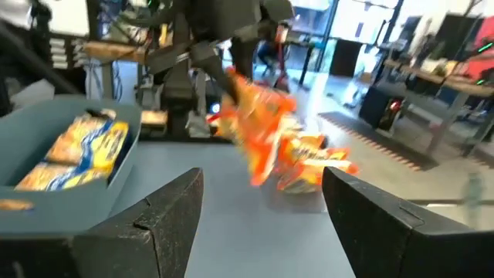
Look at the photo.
**In which lateral direction, left or right, does the packet located at column 50, row 177 sit relative to the gripper?**
Left.

**How much more must the gripper move forward for its fingers to be level with the packet located at column 50, row 177 (mm)?**
219 millimetres.

